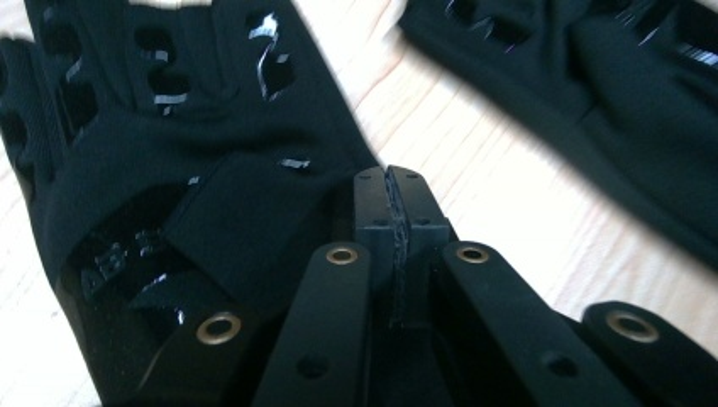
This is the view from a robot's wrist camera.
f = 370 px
(1) Is distance camera to the surface at (41, 189) smaller than 50 mm?
Solution: No.
(2) What is the distance between the camera and the surface at (209, 61)?
Solution: It's 117 mm away.
(3) If I'm looking through this camera, how far away is the surface at (303, 228)?
Solution: I'd estimate 103 mm.
(4) From where this photo was taken, how far away is the surface at (561, 182)?
Solution: Looks like 134 mm.
(5) Range to the surface at (651, 165)?
Solution: About 133 mm from the camera.
(6) distance from camera to the surface at (295, 95)?
Solution: Depth: 117 mm.
(7) Distance of the surface at (534, 51) from the lens?
Solution: That's 136 mm.
